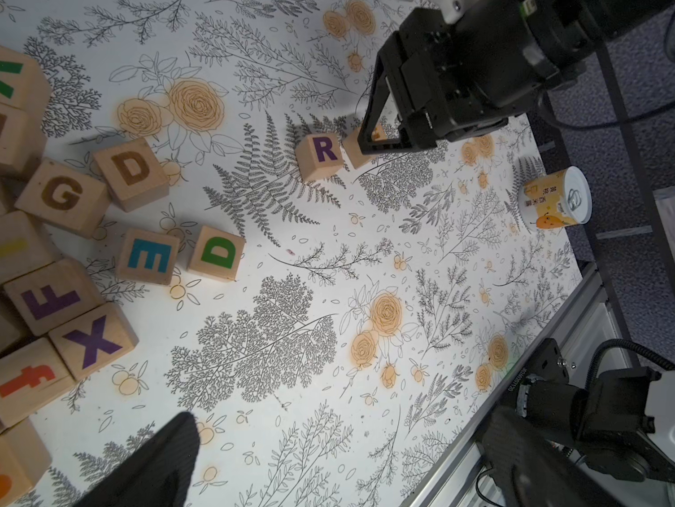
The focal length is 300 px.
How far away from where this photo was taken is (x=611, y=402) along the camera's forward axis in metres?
0.30

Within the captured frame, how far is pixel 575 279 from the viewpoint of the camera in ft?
1.65

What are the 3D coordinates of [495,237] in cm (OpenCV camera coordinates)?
(21.4, -2.0, 40.7)

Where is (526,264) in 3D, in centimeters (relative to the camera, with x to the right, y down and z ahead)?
(27.5, 1.4, 43.7)

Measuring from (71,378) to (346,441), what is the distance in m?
0.20

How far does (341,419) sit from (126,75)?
0.30 meters

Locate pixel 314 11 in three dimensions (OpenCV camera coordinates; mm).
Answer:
(-23, -230, 305)

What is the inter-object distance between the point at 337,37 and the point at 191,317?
0.956 feet

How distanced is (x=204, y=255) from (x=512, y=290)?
0.39 m

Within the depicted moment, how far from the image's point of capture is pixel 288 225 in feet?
0.86

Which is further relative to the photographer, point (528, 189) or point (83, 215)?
point (528, 189)

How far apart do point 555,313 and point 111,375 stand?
54.5 centimetres

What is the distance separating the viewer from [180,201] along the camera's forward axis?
22.4 centimetres

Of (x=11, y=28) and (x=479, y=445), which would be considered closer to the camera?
(x=11, y=28)

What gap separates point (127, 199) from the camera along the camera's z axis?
0.18 meters

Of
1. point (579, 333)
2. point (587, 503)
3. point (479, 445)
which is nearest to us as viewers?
point (587, 503)

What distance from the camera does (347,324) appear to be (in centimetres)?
28.1

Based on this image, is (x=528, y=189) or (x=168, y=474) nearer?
(x=168, y=474)

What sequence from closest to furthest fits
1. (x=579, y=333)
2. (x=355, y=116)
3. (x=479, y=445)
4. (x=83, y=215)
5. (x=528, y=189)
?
(x=83, y=215)
(x=355, y=116)
(x=479, y=445)
(x=528, y=189)
(x=579, y=333)

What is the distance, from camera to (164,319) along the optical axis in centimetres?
21.0

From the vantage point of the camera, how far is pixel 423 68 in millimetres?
170

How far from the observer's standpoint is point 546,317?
0.45 meters

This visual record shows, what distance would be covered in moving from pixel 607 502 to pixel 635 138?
1.912 feet
